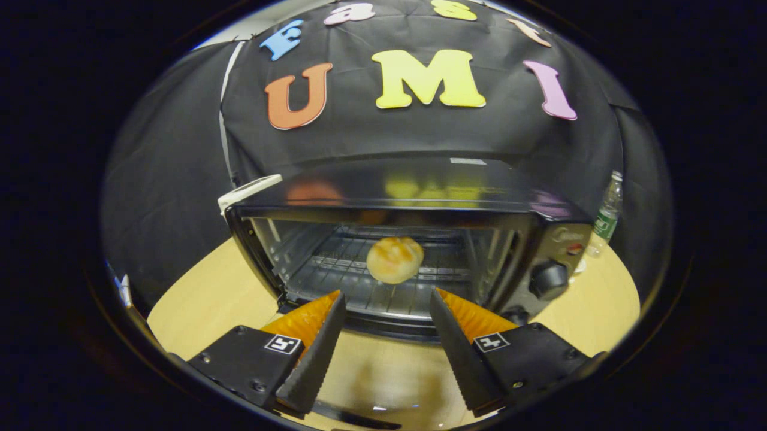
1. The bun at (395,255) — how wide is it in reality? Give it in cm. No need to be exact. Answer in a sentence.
The width of the bun at (395,255) is 7 cm.
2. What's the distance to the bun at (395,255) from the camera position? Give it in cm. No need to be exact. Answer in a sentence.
From the viewpoint of this photo, the bun at (395,255) is 23 cm away.
